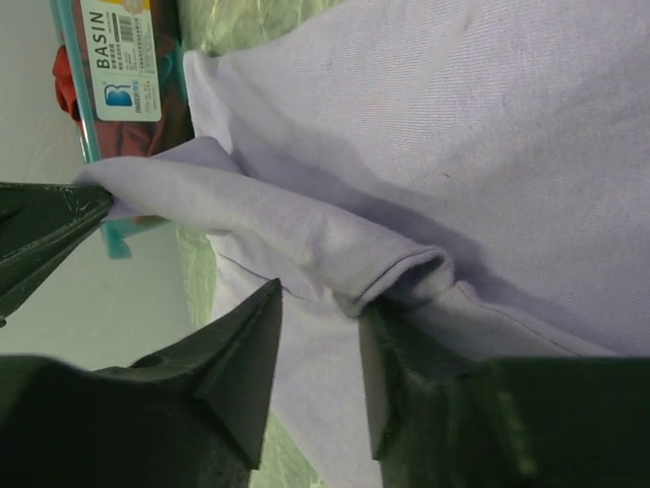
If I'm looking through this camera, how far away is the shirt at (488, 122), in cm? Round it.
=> 9 cm.
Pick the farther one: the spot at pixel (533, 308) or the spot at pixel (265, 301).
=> The spot at pixel (265, 301).
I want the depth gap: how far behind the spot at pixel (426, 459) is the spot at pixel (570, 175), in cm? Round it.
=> 3 cm.
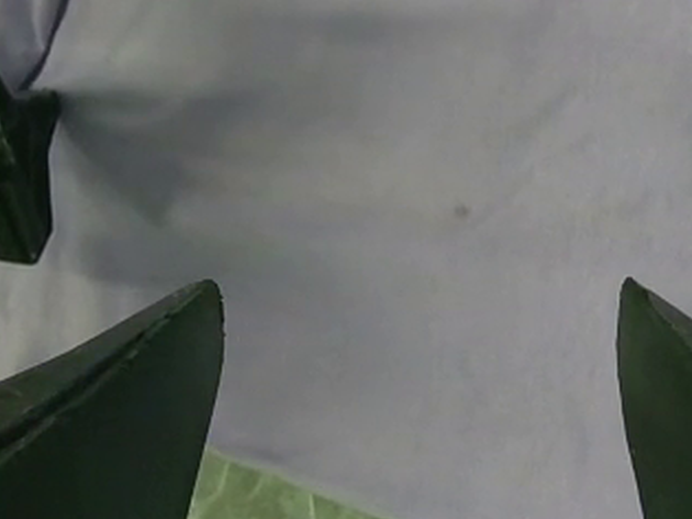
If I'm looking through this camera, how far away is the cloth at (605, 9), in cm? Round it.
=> 23 cm.
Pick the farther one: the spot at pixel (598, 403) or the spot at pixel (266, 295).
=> The spot at pixel (266, 295).
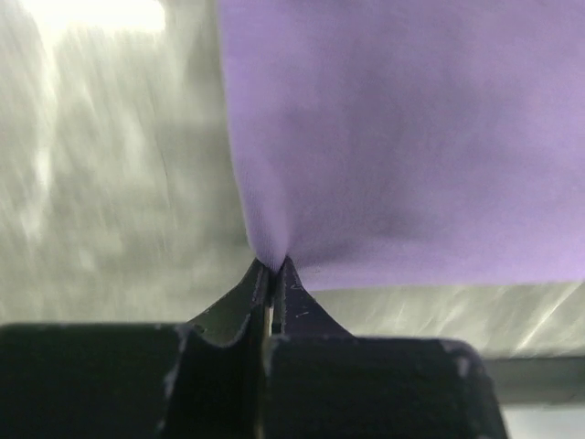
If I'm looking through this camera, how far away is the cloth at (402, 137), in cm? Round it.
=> 12 cm.
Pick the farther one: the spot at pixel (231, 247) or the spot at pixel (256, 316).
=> The spot at pixel (231, 247).
